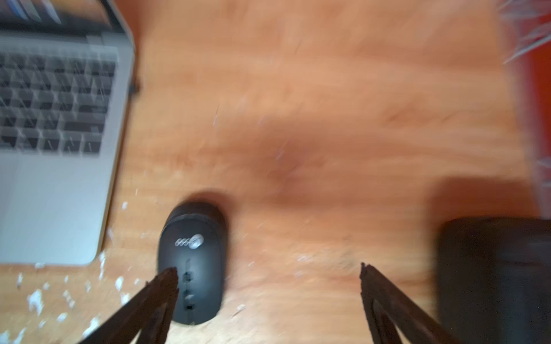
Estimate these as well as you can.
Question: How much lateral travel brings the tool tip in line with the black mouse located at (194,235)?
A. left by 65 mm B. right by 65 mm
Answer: A

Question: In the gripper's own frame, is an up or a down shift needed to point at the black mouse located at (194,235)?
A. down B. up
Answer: A

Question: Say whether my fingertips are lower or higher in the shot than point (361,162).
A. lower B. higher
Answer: A

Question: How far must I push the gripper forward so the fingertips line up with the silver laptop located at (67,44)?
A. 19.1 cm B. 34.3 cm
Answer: A

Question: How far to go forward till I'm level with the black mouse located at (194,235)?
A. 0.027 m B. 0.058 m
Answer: B

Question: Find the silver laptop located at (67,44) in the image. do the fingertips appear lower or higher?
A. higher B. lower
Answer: B

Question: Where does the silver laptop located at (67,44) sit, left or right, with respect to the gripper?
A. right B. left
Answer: B

